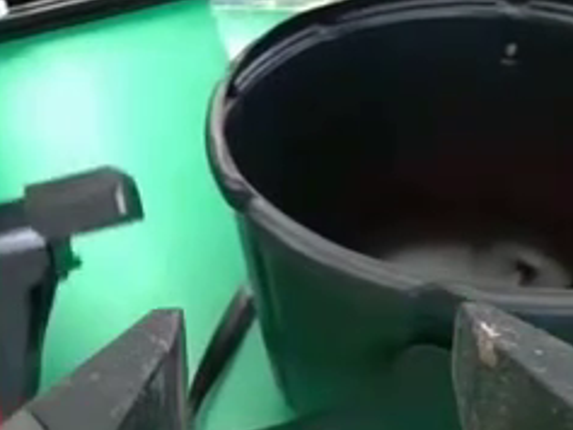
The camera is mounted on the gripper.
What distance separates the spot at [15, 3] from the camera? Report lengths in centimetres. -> 60.9 centimetres
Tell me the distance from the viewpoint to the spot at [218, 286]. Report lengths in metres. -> 0.377 metres
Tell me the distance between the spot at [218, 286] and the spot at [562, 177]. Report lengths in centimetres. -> 16.2 centimetres
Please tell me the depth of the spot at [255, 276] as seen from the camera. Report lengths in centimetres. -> 25.3 centimetres
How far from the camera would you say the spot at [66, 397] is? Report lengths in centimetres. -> 7.6 centimetres
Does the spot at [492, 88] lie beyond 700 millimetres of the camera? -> No
